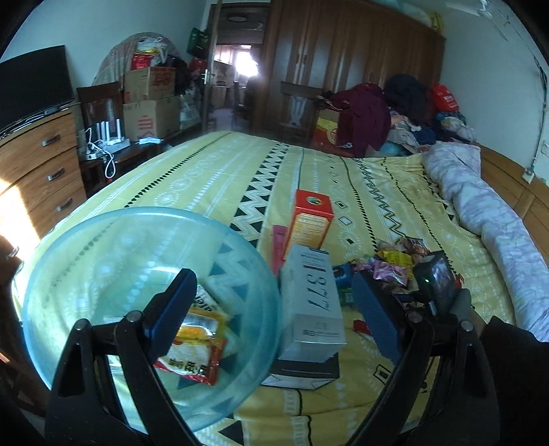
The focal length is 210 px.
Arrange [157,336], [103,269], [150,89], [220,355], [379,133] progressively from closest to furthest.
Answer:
[157,336] < [220,355] < [103,269] < [150,89] < [379,133]

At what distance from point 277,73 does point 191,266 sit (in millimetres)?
2019

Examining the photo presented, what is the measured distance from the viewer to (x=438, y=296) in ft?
0.668

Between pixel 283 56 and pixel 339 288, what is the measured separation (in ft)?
6.850

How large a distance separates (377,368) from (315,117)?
1.821 meters

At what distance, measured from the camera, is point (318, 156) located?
1.151 metres

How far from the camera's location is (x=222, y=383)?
20.9cm

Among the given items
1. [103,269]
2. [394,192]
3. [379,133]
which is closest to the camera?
[103,269]

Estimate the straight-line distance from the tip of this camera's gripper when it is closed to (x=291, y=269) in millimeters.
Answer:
151

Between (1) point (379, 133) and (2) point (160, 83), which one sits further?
(1) point (379, 133)

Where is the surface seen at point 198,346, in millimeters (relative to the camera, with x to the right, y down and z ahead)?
(-102, 181, 243)

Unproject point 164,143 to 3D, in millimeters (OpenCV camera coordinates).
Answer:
(-836, -590, 1427)

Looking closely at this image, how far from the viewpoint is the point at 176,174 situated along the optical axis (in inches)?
27.12

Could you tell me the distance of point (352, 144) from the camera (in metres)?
1.536

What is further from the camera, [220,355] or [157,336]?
[220,355]

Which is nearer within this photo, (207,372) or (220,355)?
(207,372)

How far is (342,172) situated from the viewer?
1004 mm

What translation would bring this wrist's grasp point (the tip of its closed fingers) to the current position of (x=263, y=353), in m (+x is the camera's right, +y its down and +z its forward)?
(-0.007, 0.093, 0.040)

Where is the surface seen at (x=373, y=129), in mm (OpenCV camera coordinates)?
(822, -717, 1441)

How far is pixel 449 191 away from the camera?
80.8cm

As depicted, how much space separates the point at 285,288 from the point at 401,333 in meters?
0.205

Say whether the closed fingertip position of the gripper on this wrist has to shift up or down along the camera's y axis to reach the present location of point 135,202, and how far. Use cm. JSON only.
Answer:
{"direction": "up", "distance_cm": 7.9}

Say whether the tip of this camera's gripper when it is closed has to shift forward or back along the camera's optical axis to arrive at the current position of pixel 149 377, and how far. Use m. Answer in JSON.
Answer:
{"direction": "back", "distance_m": 0.088}

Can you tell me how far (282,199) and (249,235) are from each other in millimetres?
217

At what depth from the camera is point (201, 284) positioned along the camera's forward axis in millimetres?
353

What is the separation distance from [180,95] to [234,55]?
2.621 metres

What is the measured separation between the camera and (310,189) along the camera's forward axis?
2.540ft
